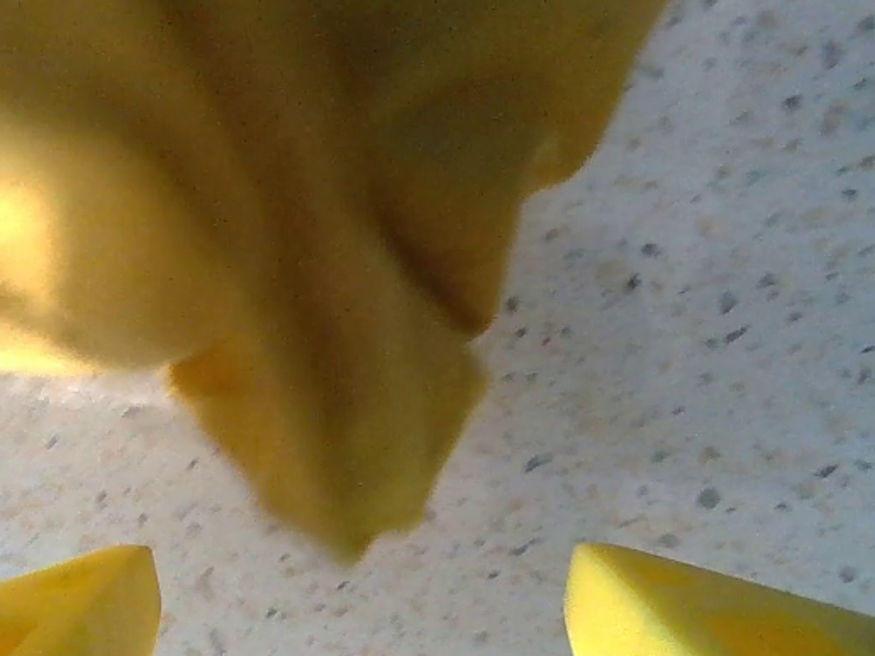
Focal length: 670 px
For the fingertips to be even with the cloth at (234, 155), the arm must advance 22 mm.
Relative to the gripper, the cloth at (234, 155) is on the left.
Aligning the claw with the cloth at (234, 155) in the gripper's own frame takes 17 mm to the left and 54 mm up.
